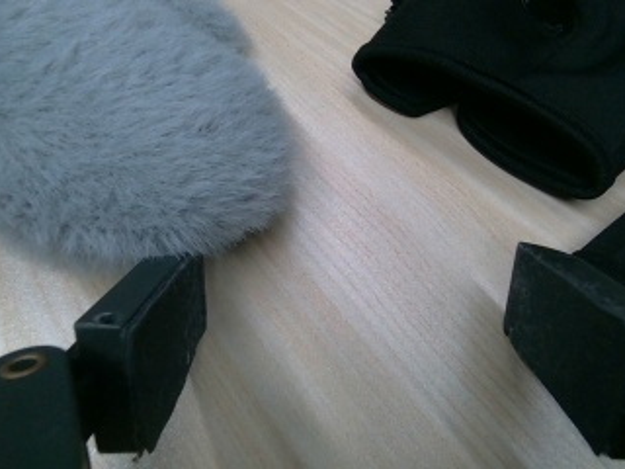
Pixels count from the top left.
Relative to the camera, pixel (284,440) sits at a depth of 0.093 metres.
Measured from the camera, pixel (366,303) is 0.108 metres away.
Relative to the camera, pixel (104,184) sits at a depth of 0.095 metres.
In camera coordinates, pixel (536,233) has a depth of 0.117 metres.
